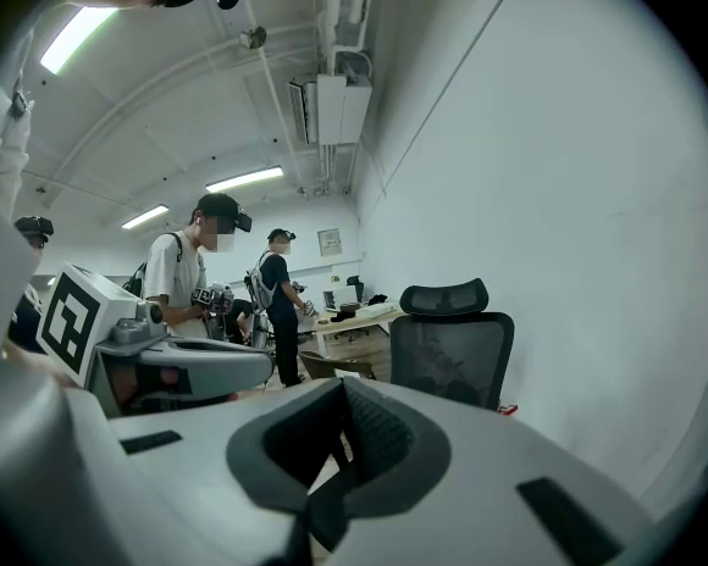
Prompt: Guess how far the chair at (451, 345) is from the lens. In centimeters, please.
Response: 68.4 cm.

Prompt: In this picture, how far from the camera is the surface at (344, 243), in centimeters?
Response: 383.6 cm.

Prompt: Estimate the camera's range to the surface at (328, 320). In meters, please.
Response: 1.672 m.

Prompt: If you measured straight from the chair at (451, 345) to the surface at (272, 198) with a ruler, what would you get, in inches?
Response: 159.4 in.

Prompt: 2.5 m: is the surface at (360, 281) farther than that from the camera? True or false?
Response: True.

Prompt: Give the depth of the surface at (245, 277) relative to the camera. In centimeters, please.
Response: 160.8 cm.

